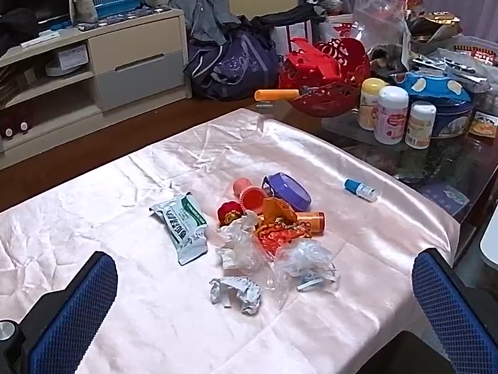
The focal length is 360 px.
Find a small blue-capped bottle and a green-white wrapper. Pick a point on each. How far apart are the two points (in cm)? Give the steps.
Small blue-capped bottle: pixel (360, 187), depth ≈ 54.8 cm
Green-white wrapper: pixel (182, 223), depth ≈ 49.0 cm
Difference across the image ≈ 26.6 cm
Depth difference = 54.8 − 49.0 = 5.8 cm
Straight-line distance = √(difference across the image² + depth difference²) = √(26.6² + 5.8²) = 27.2 cm
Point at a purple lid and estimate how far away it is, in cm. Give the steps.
Position in the image: (288, 187)
Edge pixels: (265, 176), (311, 205)
Span in the image = √((311 − 265)² + (205 − 176)²) = 54 px
Real span ≈ 7.6 cm
Depth = focal length × real span ÷ span in the image = 360 × 7.6 ÷ 54 = 50.7 cm
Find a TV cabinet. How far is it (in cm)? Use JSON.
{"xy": [43, 90], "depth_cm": 138.7}
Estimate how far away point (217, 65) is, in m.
1.768
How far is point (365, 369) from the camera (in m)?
0.506
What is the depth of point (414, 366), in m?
0.488
